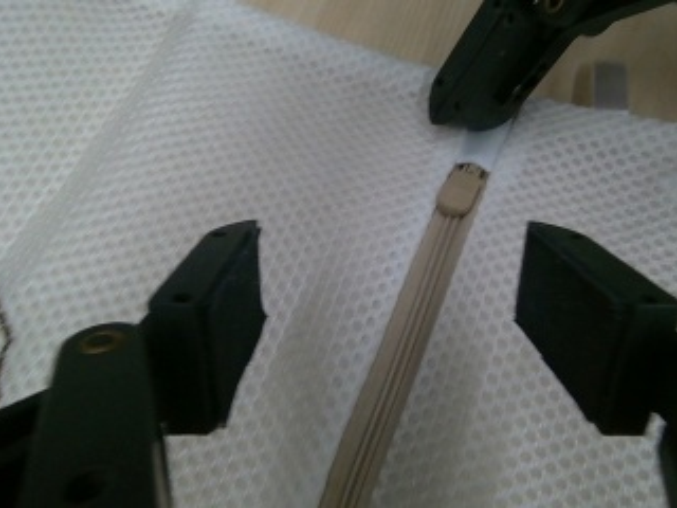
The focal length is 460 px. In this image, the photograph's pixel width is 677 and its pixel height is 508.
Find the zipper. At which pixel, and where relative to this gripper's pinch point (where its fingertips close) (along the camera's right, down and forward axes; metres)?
(409,339), offset (0.005, 0.022, 0.019)

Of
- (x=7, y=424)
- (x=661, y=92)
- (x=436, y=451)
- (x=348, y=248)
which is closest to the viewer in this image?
(x=7, y=424)

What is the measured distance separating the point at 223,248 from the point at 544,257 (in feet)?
0.199

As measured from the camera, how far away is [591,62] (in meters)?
0.169

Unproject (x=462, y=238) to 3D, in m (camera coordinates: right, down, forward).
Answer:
(0.039, -0.005, 0.142)

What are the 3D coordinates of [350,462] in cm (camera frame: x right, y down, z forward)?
(0.3, 5.4, 11.8)

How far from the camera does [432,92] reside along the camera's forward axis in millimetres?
146

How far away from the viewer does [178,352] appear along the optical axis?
70 millimetres

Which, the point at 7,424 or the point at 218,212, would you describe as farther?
the point at 218,212

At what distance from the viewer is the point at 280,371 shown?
0.413 feet

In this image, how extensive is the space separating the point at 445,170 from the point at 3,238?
0.136m

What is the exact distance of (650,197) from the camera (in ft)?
0.476

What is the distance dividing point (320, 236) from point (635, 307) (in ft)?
0.299

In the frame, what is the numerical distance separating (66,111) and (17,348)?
79 mm

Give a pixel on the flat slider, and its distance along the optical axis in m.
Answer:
[460,191], 0.147 m

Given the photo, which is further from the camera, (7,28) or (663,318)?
(7,28)

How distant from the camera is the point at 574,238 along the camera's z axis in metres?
0.087

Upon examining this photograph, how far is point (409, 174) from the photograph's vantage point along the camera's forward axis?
0.491ft

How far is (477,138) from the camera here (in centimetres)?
15.5
